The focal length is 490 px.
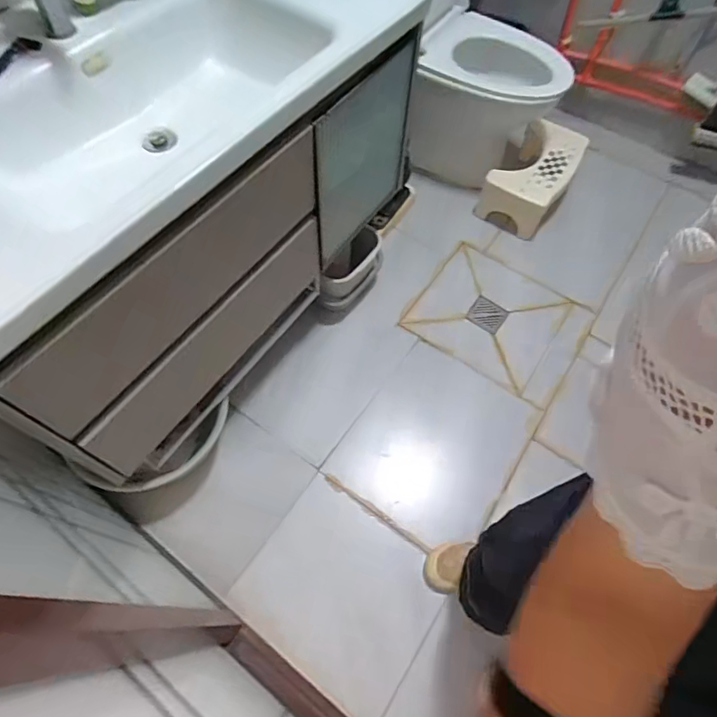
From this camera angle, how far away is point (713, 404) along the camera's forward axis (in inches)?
7.41

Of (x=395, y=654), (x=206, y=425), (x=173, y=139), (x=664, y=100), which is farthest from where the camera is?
(x=664, y=100)

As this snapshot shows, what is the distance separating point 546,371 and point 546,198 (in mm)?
635

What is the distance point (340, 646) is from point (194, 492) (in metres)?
0.47

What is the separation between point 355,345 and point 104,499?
2.362 ft

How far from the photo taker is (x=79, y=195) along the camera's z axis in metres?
0.87

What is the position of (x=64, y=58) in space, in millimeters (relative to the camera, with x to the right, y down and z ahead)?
(-498, -511, 782)

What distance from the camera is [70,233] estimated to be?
0.86 meters

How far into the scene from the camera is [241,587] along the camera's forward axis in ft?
3.61

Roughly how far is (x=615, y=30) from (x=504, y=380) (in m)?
1.45

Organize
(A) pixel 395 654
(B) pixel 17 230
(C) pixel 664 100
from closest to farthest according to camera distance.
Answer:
(B) pixel 17 230, (A) pixel 395 654, (C) pixel 664 100

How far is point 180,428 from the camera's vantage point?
3.903 ft

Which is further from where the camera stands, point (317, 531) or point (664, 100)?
point (664, 100)

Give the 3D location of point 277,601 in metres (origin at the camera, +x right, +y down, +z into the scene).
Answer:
(-0.176, 0.527, 1.106)

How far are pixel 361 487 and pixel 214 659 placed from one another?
1.622 ft

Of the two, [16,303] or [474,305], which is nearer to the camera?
[16,303]

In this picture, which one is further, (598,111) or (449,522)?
(598,111)

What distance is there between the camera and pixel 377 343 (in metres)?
1.42

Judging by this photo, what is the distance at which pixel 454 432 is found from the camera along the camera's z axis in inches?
52.59

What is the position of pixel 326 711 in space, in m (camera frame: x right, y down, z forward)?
(-0.063, 0.691, 1.017)

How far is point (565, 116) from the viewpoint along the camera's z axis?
1937 mm

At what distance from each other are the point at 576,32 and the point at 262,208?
5.527 feet

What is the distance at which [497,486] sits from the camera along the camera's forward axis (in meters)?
1.28
